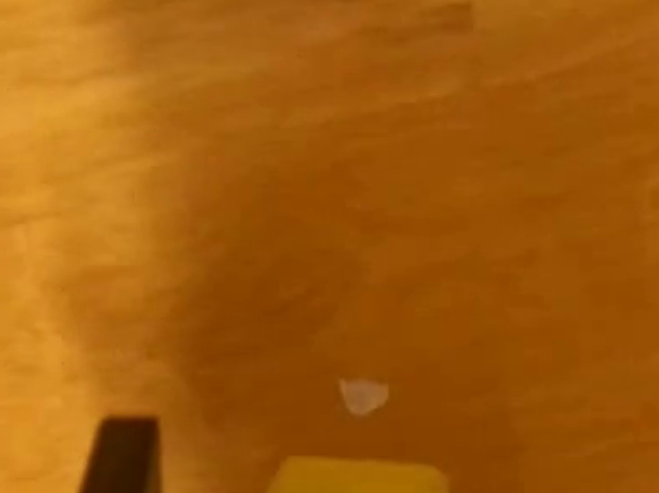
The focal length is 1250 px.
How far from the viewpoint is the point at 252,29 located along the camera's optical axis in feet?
0.633

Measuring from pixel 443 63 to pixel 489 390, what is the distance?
0.169 feet

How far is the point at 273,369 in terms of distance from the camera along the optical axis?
0.657 ft

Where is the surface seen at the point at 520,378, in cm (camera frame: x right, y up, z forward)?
(3.0, -2.1, 19.8)

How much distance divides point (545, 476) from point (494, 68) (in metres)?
0.065

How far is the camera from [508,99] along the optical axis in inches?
7.57

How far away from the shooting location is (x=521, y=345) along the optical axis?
198mm

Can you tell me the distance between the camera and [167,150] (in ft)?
0.643

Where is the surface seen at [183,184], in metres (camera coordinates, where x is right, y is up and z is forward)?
(-0.023, 0.010, 0.197)

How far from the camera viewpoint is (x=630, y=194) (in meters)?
0.193

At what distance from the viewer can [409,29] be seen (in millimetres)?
192

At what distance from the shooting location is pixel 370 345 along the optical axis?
199mm

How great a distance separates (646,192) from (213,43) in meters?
0.070

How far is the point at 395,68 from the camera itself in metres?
0.193

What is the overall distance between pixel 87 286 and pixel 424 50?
6.4 centimetres

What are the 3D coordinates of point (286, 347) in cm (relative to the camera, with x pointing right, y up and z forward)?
(-0.7, -1.6, 20.0)

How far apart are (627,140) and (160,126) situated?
0.233ft

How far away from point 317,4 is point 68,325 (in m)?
0.064
